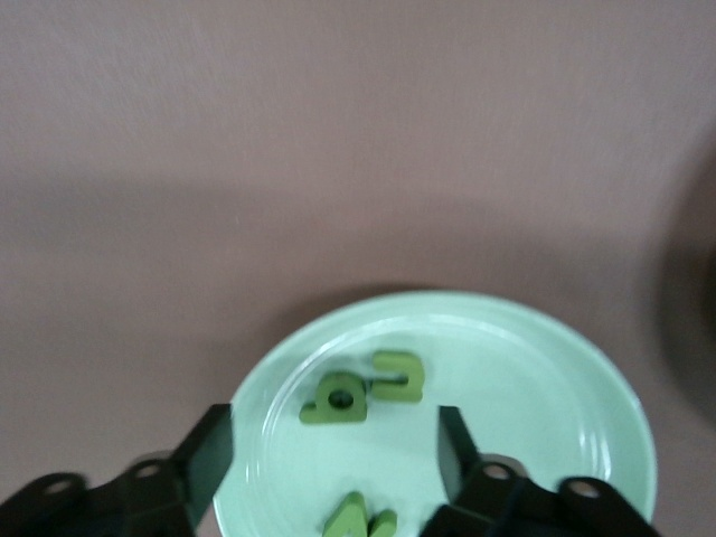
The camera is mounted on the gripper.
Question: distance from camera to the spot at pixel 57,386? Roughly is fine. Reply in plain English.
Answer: It's 219 mm away.

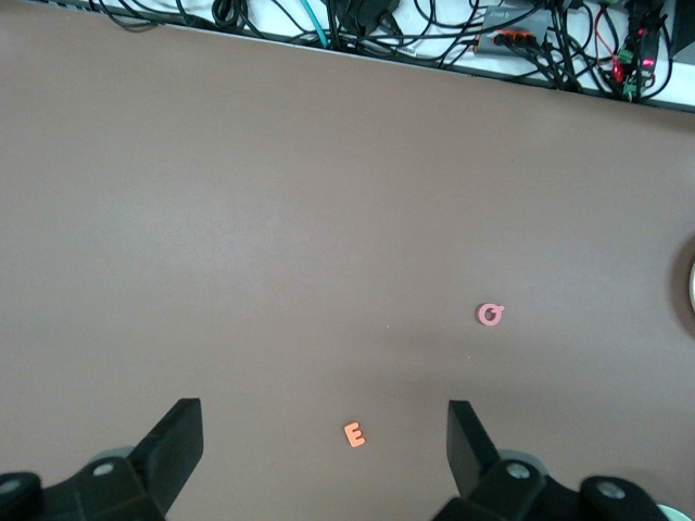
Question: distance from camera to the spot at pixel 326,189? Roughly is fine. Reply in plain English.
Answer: It's 617 mm away.

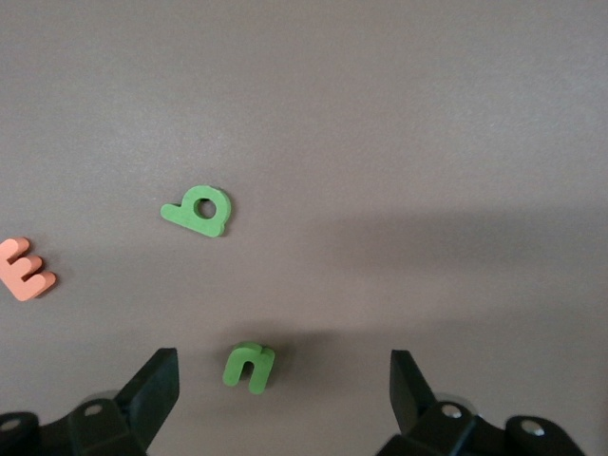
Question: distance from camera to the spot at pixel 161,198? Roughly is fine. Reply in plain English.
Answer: It's 194 mm away.

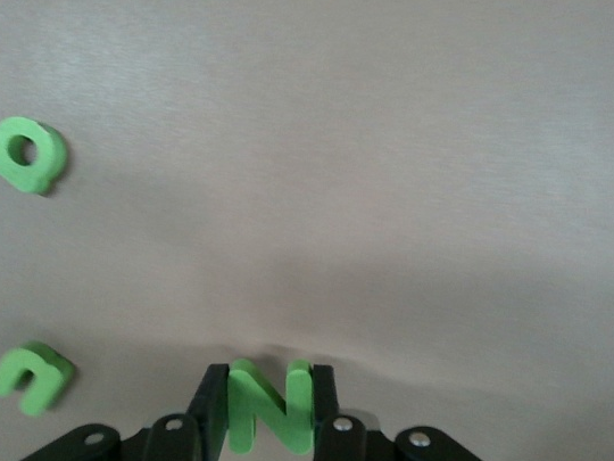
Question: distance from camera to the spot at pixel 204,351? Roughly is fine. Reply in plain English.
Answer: It's 173 mm away.

